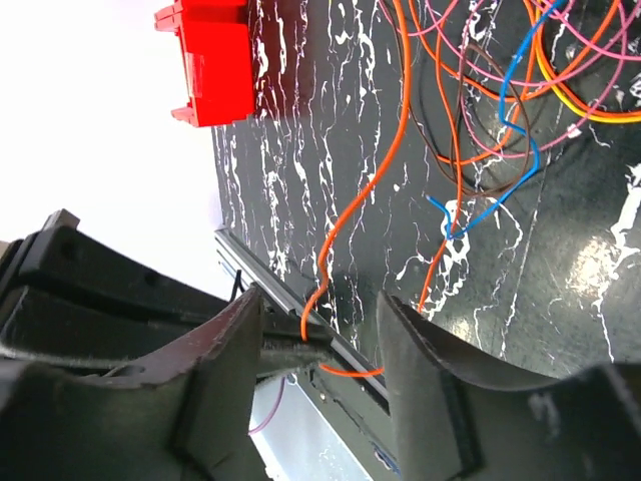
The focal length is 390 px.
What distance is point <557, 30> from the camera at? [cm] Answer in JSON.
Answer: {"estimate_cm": 18.4}
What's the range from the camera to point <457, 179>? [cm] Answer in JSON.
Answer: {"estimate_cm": 25.6}
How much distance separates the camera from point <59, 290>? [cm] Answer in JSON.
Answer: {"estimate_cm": 14.0}
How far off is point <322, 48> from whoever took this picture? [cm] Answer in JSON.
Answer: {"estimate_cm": 34.8}
